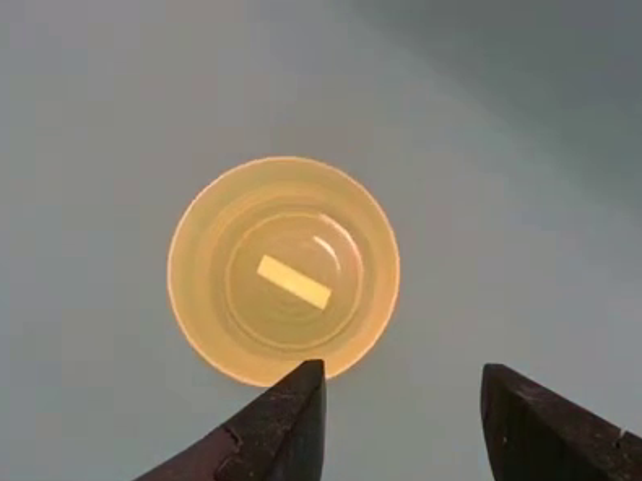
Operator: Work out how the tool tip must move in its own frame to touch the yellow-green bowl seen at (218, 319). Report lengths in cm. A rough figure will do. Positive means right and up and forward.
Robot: -8, -6, 17
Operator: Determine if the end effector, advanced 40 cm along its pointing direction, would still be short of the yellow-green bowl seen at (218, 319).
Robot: No
